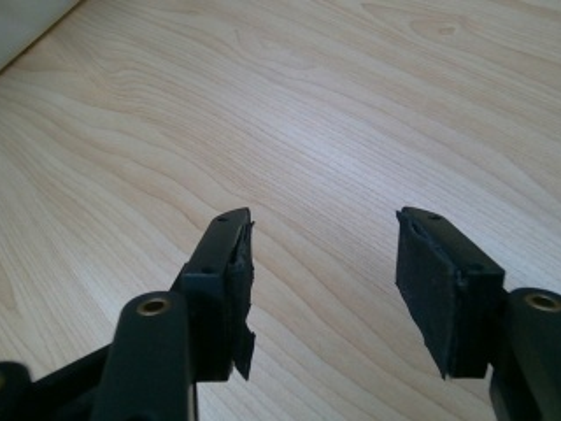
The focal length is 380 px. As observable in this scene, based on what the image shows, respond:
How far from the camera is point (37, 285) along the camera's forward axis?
23.3cm

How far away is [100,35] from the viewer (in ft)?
1.063

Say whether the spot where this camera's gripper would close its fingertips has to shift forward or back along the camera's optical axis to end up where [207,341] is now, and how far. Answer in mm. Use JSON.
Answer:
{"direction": "back", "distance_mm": 38}

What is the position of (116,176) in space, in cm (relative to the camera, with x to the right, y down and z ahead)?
(-10.7, -2.2, 25.4)

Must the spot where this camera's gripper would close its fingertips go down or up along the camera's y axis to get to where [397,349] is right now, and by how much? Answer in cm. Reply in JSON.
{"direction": "down", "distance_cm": 5.6}

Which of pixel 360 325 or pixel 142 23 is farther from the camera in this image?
pixel 142 23

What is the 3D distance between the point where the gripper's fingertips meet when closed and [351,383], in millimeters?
91

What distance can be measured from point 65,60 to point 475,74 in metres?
0.315

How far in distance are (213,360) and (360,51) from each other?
22.5 cm

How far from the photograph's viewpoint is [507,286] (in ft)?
0.550

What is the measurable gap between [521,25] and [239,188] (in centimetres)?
19.5

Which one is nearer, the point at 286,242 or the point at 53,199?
the point at 286,242

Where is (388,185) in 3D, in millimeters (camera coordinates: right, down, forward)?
(58, -14, 202)

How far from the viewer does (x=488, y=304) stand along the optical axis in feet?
0.227

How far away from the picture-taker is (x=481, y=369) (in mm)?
73

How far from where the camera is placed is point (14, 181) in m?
0.276

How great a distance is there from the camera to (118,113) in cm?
27.9

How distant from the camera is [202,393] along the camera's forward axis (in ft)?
0.596

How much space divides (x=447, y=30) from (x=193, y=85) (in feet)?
0.563

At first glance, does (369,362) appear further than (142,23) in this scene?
No

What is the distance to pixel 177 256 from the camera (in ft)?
0.708

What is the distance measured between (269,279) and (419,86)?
0.467 feet

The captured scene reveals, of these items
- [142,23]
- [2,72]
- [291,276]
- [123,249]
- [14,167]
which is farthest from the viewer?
[2,72]

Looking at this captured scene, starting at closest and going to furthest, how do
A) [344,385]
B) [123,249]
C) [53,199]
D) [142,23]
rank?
[344,385] → [123,249] → [53,199] → [142,23]

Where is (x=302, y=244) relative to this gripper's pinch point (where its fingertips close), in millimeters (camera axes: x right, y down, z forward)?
(-1, 11, 88)

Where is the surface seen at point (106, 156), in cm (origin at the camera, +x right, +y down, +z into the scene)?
(-11.9, -3.7, 26.4)

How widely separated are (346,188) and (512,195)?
82 mm
